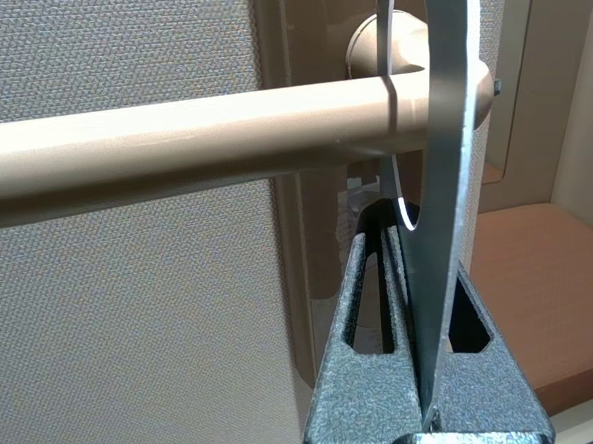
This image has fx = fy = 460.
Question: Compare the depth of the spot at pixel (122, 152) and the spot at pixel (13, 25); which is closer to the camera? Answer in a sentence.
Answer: For the spot at pixel (122, 152) versus the spot at pixel (13, 25), closer to the camera is the spot at pixel (122, 152).

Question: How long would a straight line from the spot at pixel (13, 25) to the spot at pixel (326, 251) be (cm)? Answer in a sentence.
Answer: As the crow flies, the spot at pixel (13, 25) to the spot at pixel (326, 251) is 12 centimeters.

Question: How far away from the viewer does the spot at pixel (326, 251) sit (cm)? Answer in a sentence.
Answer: In camera coordinates, the spot at pixel (326, 251) has a depth of 18 centimeters.

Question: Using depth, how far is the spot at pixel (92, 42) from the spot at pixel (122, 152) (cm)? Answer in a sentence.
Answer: A string stretched from the spot at pixel (92, 42) to the spot at pixel (122, 152) would measure 9 centimeters.

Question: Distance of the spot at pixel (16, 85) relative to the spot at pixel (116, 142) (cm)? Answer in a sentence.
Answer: A string stretched from the spot at pixel (116, 142) to the spot at pixel (16, 85) would measure 10 centimeters.

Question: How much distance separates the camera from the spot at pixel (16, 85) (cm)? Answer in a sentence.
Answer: The depth of the spot at pixel (16, 85) is 15 centimeters.

